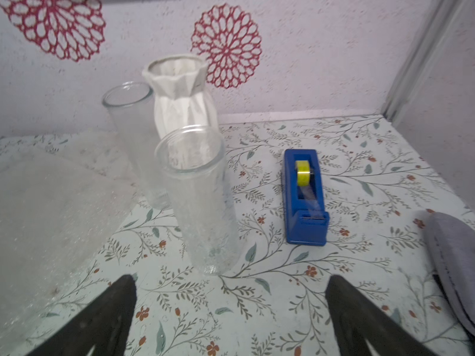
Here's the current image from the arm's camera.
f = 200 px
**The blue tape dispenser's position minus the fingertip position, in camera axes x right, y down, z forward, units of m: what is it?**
(0.105, 0.007, 0.187)

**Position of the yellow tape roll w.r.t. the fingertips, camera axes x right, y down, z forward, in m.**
(0.116, -0.066, 0.232)

